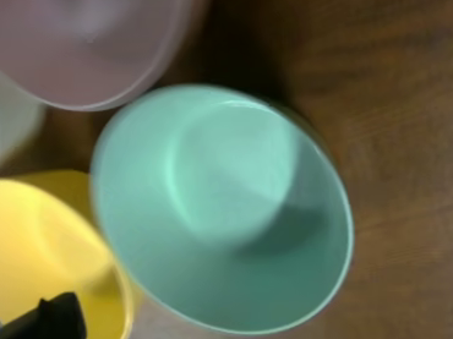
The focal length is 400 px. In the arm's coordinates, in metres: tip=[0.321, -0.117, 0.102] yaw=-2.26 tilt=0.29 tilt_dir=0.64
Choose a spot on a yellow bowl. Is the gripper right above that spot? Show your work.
Yellow bowl: pixel (31, 250)
Going straight down, the gripper lands at: (329, 163)
Offset right in the image ≈ -0.197 m
Offset up in the image ≈ -0.082 m
Image right, in the arm's axes = (cos(yaw), sin(yaw)) = (cos(-2.26), sin(-2.26)) = (-0.636, -0.772)
Image up, in the arm's axes = (-sin(yaw), cos(yaw)) = (0.772, -0.636)
Move = offset right × image right + offset up × image up = -0.197 × (-0.636, -0.772) + (-0.082) × (0.772, -0.636) = (0.062, 0.204) m
Target = tip + move = (0.321, -0.117) + (0.062, 0.204) = (0.383, 0.087) m
Distance to move = √(0.062² + 0.204²) = 0.213 m
Lined up (within 0.02 m)? 0.213 ≥ 0.02, so no
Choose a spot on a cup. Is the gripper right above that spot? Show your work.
Cup: pixel (222, 200)
Going straight down, the gripper lands at: (329, 163)
Offset right in the image ≈ -0.058 m
Offset up in the image ≈ -0.028 m
Image right, in the arm's axes = (cos(yaw), sin(yaw)) = (cos(-2.26), sin(-2.26)) = (-0.636, -0.772)
Image up, in the arm's axes = (-sin(yaw), cos(yaw)) = (0.772, -0.636)
Move = offset right × image right + offset up × image up = -0.058 × (-0.636, -0.772) + (-0.028) × (0.772, -0.636) = (0.015, 0.063) m
Target = tip + move = (0.321, -0.117) + (0.015, 0.063) = (0.336, -0.054) m
Distance to move = √(0.015² + 0.063²) = 0.065 m
Lined up (within 0.02 m)? 0.065 ≥ 0.02, so no
